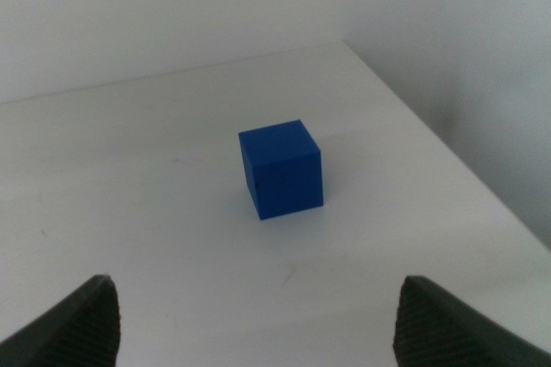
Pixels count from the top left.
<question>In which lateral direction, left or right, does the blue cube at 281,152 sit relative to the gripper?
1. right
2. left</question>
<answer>1.</answer>
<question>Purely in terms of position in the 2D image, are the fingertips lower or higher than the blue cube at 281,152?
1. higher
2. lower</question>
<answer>2.</answer>
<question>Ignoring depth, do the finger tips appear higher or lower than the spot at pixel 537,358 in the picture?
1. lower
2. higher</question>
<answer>2.</answer>
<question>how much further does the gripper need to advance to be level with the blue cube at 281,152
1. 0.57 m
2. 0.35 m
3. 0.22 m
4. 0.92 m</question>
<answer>3.</answer>
